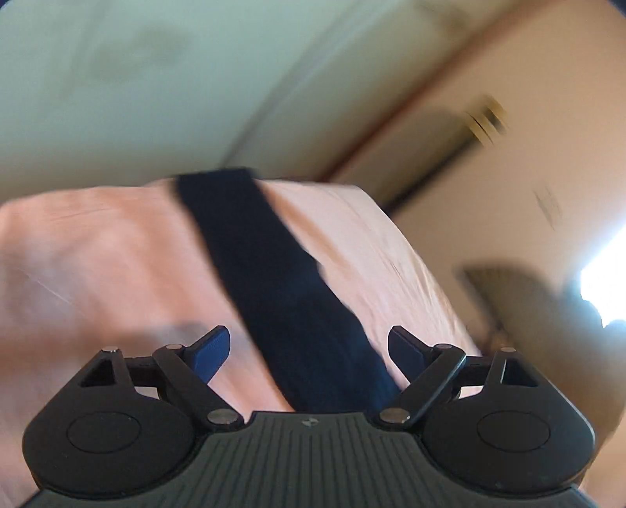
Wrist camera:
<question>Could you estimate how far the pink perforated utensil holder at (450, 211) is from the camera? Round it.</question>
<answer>I can't tell, because I don't see any pink perforated utensil holder.</answer>
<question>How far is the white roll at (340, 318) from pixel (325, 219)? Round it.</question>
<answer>I'd need a view that shows the white roll, and this one doesn't.</answer>
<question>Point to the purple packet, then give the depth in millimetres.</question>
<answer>I'd need a view that shows the purple packet, and this one doesn't.</answer>
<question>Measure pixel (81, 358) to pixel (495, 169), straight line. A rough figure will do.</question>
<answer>1376 mm or so.</answer>
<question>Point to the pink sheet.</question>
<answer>(98, 266)</answer>
